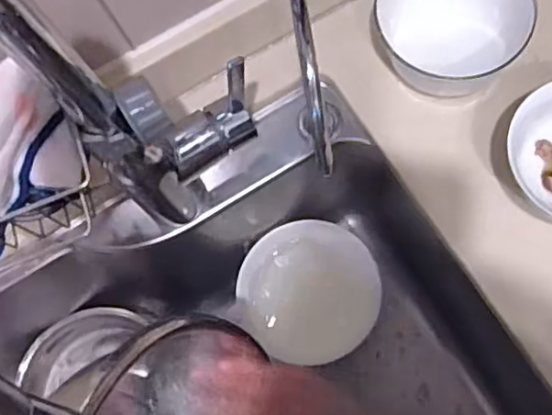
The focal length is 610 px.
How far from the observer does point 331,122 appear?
561 millimetres

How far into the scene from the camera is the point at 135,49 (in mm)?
525

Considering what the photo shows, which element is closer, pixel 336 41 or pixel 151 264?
pixel 336 41

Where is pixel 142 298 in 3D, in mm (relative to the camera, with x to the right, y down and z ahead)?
(-151, 107, 721)

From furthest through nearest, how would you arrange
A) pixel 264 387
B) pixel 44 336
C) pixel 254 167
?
pixel 44 336 > pixel 254 167 > pixel 264 387

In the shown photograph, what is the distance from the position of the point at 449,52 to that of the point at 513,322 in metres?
0.243

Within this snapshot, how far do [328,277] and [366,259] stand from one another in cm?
4.5

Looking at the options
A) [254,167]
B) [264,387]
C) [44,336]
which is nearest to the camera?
[264,387]

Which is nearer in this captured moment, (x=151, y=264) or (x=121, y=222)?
(x=121, y=222)

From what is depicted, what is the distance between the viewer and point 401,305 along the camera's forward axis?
0.687 meters

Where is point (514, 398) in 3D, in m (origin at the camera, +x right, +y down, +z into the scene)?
(0.247, 0.198, 0.595)

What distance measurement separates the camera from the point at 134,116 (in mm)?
412

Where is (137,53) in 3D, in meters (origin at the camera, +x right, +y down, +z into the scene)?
(-0.112, -0.126, 0.526)

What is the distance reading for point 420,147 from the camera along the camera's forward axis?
1.775 ft

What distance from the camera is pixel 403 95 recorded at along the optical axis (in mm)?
555

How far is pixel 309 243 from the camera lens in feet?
2.122

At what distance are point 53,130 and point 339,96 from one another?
257 mm

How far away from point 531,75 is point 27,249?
47.7cm

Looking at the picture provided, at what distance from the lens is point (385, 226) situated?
68.7 cm

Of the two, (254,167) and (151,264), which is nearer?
(254,167)

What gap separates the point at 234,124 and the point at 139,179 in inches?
3.38

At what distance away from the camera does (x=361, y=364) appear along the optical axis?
26.85 inches
